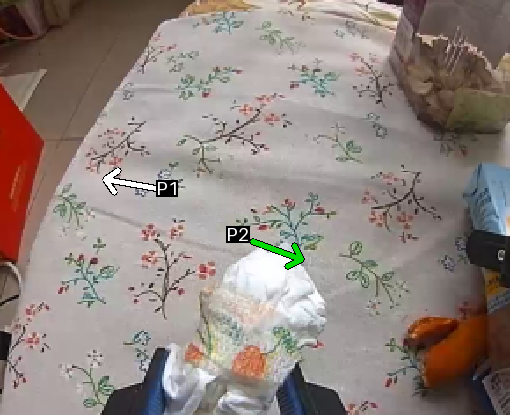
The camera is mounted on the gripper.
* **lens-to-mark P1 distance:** 9.5 inches
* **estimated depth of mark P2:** 8.1 inches
